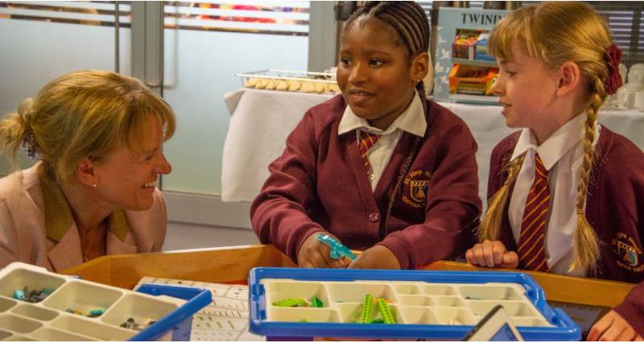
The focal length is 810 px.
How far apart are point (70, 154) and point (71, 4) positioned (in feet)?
9.44

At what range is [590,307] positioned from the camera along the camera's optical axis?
1.30 meters

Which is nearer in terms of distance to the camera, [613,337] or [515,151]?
[613,337]

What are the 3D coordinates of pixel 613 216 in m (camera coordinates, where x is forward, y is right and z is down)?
(1.40, 0.50, 0.08)

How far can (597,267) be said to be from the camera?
1416 mm

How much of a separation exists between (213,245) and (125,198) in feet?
7.41

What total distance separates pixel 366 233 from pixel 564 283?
42 cm

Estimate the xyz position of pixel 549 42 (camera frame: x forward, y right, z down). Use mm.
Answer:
(1459, 409, -232)

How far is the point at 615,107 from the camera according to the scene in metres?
2.77

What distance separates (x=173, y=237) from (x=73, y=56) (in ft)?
3.59

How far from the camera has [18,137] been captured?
56.5 inches

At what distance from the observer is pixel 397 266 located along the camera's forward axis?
1.33 metres

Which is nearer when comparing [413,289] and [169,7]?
[413,289]

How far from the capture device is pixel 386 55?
1613 millimetres

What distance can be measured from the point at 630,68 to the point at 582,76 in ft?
5.18

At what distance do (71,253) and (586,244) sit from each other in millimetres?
889

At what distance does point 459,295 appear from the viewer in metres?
1.05

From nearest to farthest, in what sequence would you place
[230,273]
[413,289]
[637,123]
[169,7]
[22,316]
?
[22,316] → [413,289] → [230,273] → [637,123] → [169,7]

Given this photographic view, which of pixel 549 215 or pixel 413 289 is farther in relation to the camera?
pixel 549 215

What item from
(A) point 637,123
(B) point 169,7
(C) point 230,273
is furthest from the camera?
(B) point 169,7

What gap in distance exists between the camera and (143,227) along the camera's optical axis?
1.56 m

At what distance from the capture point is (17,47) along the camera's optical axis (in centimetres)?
410

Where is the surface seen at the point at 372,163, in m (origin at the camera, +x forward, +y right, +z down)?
(1.64, 0.10, -0.02)
